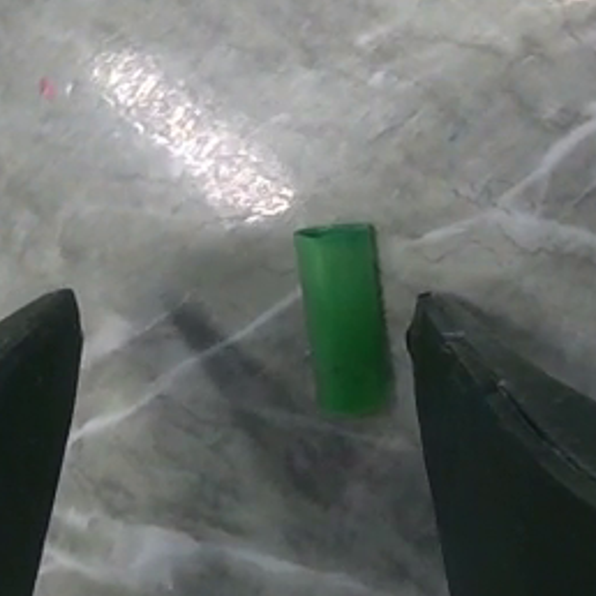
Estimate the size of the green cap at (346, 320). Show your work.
Physical size ≈ 3.4 cm
Opposite edges: (333, 225), (360, 418)
Size in the image = √((360 − 333)² + (418 − 225)²) = 195 px
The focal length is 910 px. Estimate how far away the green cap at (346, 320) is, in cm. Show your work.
Distance from the camera = focal length × physical size / size in the image = 910 × 3.4 / 195 = 15.9 cm
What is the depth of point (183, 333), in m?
0.168
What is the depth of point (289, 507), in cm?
16.6
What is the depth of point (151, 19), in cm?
16.2
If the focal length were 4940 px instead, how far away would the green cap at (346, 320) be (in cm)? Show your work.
Distance from the camera = focal length × physical size / size in the image = 4940 × 3.4 / 195 = 86.1 cm
